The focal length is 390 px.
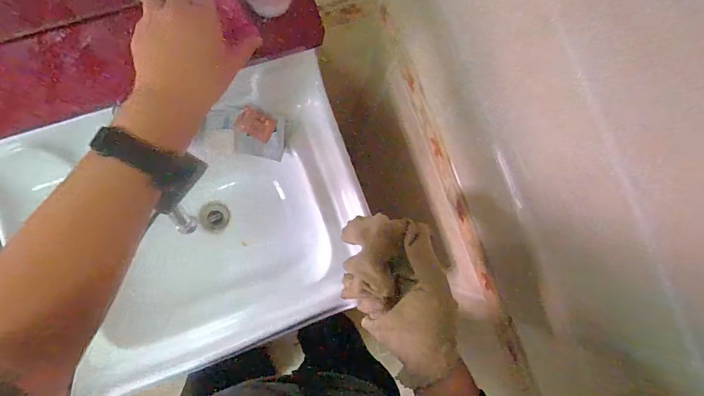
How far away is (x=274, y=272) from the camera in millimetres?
769

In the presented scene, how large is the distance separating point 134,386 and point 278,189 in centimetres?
41.5

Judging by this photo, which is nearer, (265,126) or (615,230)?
(615,230)

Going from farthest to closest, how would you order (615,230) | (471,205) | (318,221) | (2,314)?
(318,221), (471,205), (615,230), (2,314)

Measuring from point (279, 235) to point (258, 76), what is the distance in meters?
0.310

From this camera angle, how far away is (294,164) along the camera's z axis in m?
0.760

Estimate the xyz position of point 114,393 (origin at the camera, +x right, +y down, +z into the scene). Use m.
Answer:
(-0.390, 0.321, 0.637)

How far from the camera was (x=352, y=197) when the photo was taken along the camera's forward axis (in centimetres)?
71.5

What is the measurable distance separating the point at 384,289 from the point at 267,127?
43.1 centimetres

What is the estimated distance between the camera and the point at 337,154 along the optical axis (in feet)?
2.385

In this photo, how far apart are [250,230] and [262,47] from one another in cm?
41.8

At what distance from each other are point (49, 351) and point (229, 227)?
1.580 feet

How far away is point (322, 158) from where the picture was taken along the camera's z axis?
0.739 metres

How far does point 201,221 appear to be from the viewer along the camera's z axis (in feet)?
2.547

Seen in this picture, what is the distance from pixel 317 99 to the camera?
28.38 inches

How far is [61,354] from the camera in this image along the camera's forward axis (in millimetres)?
317

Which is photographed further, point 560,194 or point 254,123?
point 254,123

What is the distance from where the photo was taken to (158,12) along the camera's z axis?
1.303 feet

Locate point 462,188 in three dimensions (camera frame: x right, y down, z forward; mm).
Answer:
(174, -15, 612)

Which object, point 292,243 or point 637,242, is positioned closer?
point 637,242

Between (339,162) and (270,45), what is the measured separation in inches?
11.59

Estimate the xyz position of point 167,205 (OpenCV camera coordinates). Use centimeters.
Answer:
(-19.3, 0.8, 40.5)

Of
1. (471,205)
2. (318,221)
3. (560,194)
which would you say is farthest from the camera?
(318,221)
